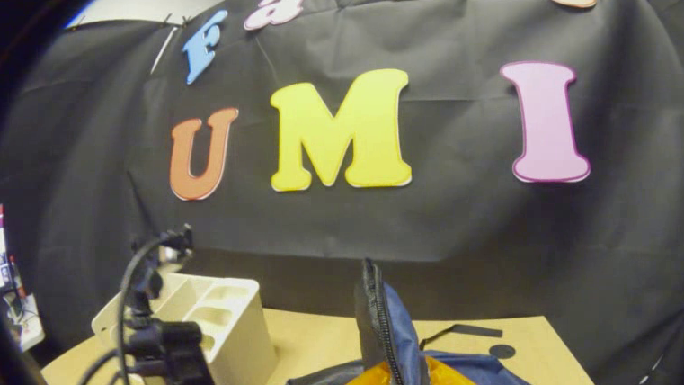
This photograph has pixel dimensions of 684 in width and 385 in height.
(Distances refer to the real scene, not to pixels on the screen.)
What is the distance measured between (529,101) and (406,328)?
0.58 m

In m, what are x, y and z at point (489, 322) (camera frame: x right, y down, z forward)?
(0.330, 0.328, 0.547)

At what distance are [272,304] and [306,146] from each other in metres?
0.48

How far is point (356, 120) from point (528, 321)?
2.178 feet

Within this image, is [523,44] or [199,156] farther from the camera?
[199,156]

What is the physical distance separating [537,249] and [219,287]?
2.089ft

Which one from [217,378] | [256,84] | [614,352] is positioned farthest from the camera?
[256,84]

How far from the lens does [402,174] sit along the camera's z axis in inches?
23.86

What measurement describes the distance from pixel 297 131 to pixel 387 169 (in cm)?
25.5

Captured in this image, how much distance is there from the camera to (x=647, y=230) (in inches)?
14.66

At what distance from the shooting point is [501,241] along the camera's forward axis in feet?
1.73

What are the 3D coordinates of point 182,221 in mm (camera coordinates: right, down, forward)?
(-504, 70, 821)

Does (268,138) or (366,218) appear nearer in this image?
(366,218)

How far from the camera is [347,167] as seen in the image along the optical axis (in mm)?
657

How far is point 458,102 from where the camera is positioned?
22.23 inches

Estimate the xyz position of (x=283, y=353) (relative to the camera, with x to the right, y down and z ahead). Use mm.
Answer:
(-137, 355, 508)

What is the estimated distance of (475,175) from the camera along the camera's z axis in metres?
0.54

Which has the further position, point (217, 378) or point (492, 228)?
point (492, 228)

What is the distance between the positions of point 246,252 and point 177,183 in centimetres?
35.6

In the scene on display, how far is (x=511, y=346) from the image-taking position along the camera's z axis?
17.08 inches

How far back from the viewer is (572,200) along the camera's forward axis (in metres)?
0.46

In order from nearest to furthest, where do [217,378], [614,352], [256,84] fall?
[217,378] < [614,352] < [256,84]

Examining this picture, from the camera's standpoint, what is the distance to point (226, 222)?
782mm
